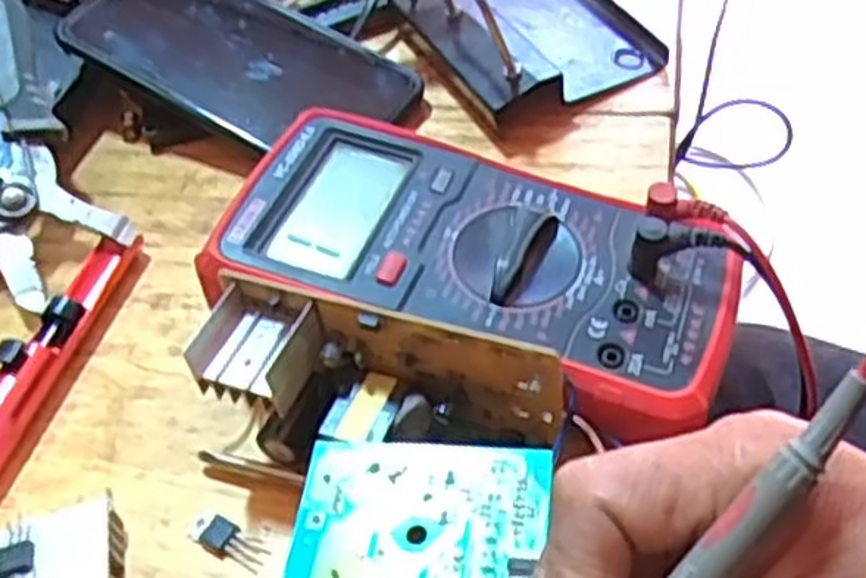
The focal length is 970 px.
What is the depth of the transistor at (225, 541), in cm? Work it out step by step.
Endpoints: (192, 527), (265, 563)
True size ~ 2.7 cm
Size in the image = sqrt((265 - 192)**2 + (563 - 527)**2) = 81 px
Depth = focal length * true size / size in the image = 970 * 2.7 / 81 = 32.3 cm
